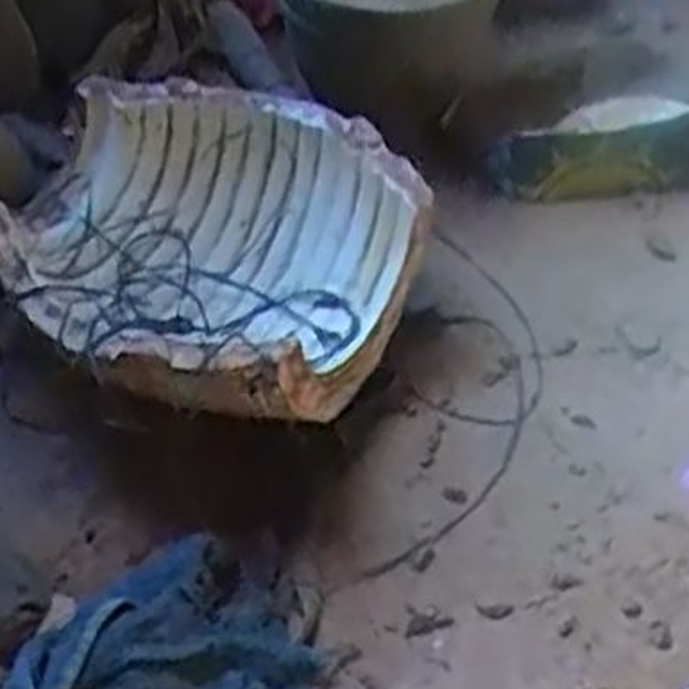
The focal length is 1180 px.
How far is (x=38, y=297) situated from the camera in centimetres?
85.8

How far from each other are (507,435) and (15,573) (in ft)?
1.322

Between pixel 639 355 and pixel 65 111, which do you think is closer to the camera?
pixel 639 355

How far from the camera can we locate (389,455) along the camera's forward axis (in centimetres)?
94.5

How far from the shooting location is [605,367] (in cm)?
101.4

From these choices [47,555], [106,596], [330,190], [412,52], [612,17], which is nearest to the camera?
[106,596]

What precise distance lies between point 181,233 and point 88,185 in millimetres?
92

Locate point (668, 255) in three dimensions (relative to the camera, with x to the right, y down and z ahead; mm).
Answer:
(295, -81, 1108)

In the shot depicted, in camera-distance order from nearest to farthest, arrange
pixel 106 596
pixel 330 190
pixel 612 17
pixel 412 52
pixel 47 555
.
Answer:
pixel 106 596 → pixel 47 555 → pixel 330 190 → pixel 412 52 → pixel 612 17

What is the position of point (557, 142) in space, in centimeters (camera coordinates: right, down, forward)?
(20.4, -19.5, 116.3)

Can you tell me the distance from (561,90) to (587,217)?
159 mm

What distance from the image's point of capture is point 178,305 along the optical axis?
100.6 centimetres

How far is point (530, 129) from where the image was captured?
118.2cm

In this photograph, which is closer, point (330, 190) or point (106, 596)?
point (106, 596)

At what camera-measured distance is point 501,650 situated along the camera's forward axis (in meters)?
0.837

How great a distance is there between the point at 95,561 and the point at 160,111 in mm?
389

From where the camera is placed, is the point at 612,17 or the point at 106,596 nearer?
the point at 106,596

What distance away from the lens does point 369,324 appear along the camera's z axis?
0.955 m

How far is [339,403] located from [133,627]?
0.260 metres

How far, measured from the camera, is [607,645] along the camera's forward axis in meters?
0.835

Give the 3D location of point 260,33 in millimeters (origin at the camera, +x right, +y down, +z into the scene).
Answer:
(-86, -315, 1200)

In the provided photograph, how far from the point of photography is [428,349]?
1.009 m

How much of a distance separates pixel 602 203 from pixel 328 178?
29.0 cm
